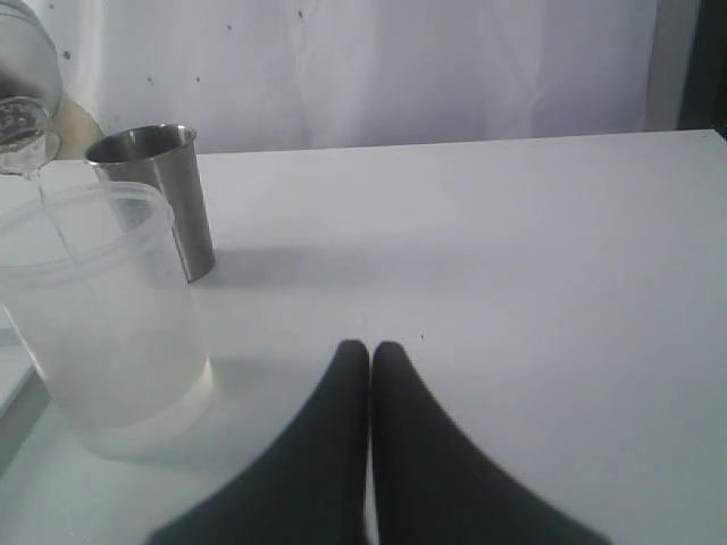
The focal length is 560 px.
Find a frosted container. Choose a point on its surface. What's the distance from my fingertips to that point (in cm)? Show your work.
Where the fingertips would meet: pixel (369, 407), depth ~ 12.0 cm
Frosted container: pixel (94, 292), depth ~ 24.7 cm
Forward = object depth - fingertip depth = 24.7 - 12.0 = 12.7 cm
Right of the fingertips ~ -11.9 cm
Down from the fingertips ~ -1.5 cm
Total distance = sqrt(forward**2 + right**2 + down**2) = sqrt(12.7**2 + (-11.9)**2 + (-1.5)**2) = 17.5 cm
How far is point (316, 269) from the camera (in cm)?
47.7
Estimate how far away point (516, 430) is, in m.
0.30
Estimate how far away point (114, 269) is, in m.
0.25
